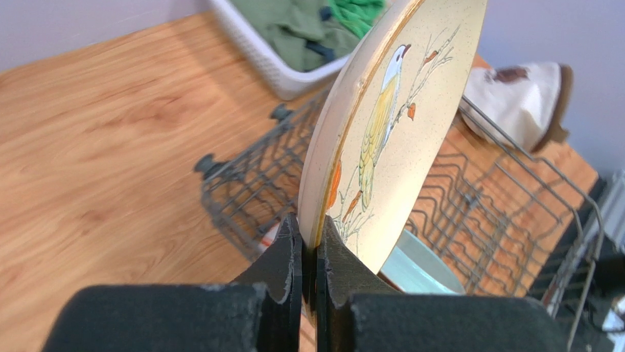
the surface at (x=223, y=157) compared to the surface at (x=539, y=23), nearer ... The surface at (x=223, y=157)
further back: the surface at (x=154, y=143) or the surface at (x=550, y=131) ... The surface at (x=550, y=131)
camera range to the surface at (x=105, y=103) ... 456 mm
